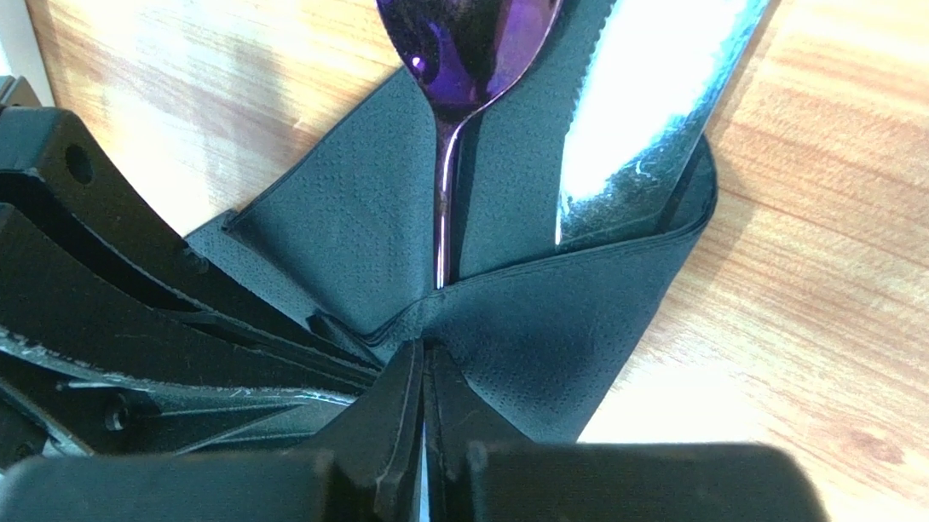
Reading the objects left to right like words in a sentence, does the purple spoon @ x=471, y=38 come after or before the silver knife @ x=657, y=101? Format: JSON

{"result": "before"}

Turning the image 90 degrees counterclockwise, in which half would the silver knife @ x=657, y=101 land, top or bottom? Format: JSON

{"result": "top"}

